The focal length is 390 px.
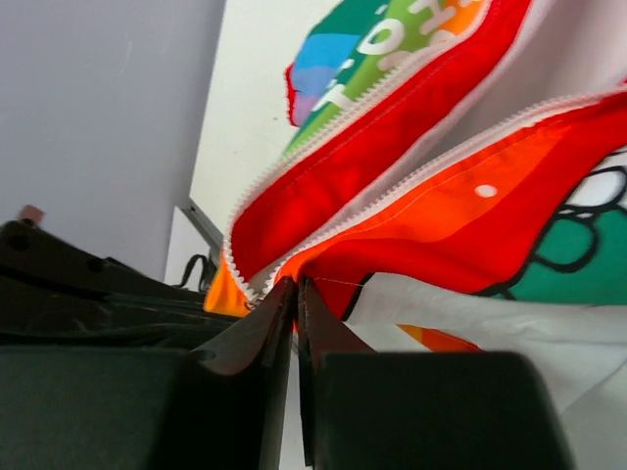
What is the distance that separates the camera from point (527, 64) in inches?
9.73

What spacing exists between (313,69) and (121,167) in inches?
18.48

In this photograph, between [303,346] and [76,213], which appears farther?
[76,213]

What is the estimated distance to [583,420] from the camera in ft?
0.761

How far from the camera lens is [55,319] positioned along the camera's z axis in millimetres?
165

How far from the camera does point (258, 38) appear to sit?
1.818 feet

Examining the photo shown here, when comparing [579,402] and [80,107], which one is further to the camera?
[80,107]

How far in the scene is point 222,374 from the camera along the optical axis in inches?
1.68

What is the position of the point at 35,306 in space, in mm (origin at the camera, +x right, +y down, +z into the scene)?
(-120, 29, 164)

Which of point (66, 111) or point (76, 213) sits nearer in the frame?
point (66, 111)

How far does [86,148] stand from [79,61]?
5.58 inches

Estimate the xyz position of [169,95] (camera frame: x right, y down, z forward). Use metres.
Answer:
(-0.265, -0.268, 0.703)

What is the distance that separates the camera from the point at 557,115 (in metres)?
0.217

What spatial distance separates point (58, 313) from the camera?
0.167 m

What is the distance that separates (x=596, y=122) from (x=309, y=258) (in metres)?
0.188

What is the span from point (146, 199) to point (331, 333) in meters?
0.766

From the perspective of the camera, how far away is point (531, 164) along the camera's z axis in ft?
0.727
